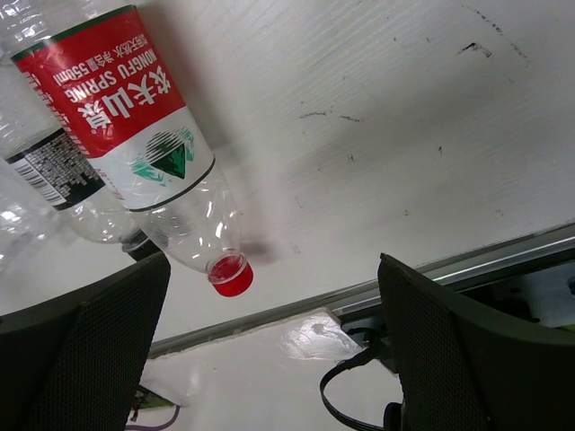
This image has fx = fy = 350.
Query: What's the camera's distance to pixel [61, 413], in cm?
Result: 8.0 cm
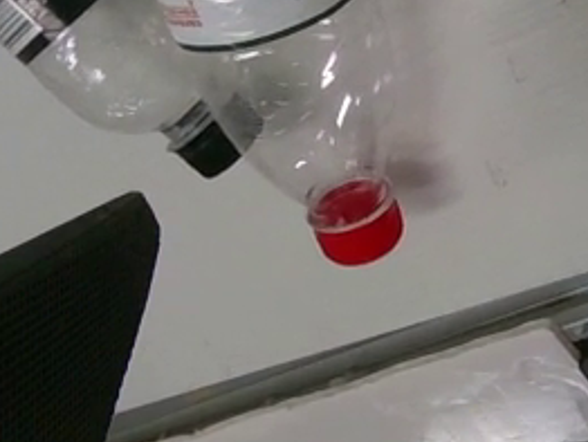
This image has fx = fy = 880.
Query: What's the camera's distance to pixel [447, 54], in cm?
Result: 30.0 cm
